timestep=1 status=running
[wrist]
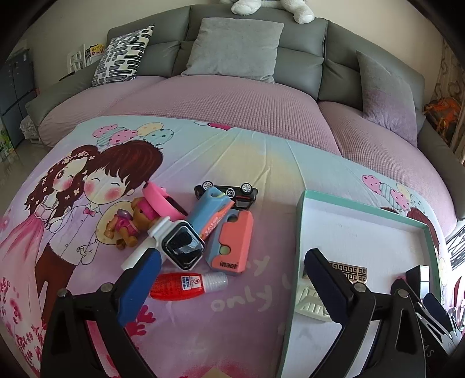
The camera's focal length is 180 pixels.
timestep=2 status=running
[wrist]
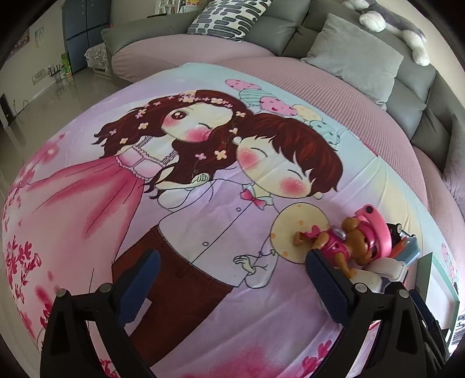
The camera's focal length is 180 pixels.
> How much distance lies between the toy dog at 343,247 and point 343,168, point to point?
About 12.7cm.
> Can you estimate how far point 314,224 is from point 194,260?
About 11.8cm.
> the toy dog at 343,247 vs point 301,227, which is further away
Point 301,227.
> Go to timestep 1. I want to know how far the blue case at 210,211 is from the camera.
About 16.0cm.
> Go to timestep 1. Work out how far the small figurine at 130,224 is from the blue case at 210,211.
About 9.3cm.
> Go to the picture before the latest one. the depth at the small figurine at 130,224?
About 17.1cm.
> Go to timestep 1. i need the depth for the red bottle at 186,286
About 14.5cm.
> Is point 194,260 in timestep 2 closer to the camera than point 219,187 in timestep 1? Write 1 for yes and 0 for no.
1
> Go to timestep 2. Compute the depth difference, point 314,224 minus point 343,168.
About -4.3cm.
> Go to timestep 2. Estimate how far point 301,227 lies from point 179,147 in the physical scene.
About 15.3cm.
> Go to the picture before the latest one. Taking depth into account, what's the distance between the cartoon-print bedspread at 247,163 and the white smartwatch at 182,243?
About 17.3cm.
